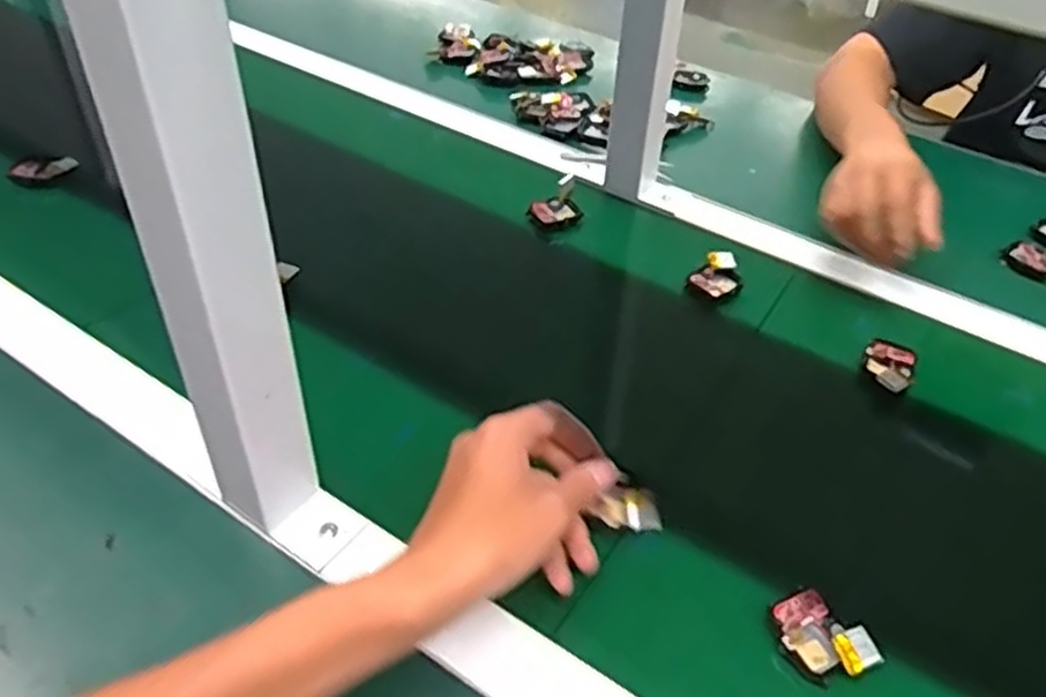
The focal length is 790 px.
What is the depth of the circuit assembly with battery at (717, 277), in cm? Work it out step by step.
Opposite edges: (685, 282), (743, 282)
Physical span ~ 4.9 cm
Apparent span = 743 - 685 = 58 px
Distance = focal length * physical span / apparent span = 790 * 4.9 / 58 = 66.7 cm
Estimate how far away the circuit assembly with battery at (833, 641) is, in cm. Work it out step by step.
Opposite edges: (784, 597), (859, 676)
Physical span ~ 5.9 cm
Apparent span = sqrt((859 - 784)**2 + (676 - 597)**2) = 109 px
Distance = focal length * physical span / apparent span = 790 * 5.9 / 109 = 42.8 cm
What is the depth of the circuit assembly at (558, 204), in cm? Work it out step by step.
Opposite edges: (526, 216), (576, 176)
Physical span ~ 5.8 cm
Apparent span = sqrt((576 - 526)**2 + (216 - 176)**2) = 64 px
Distance = focal length * physical span / apparent span = 790 * 5.8 / 64 = 71.6 cm
